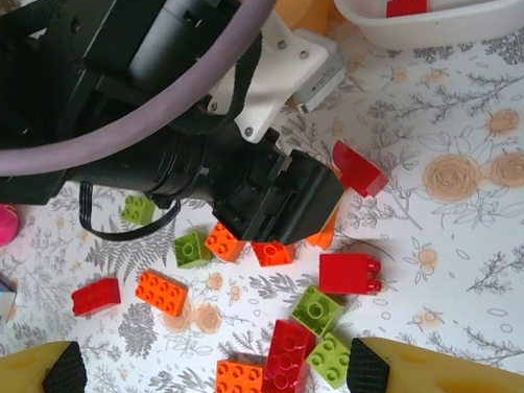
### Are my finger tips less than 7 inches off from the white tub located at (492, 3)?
No.

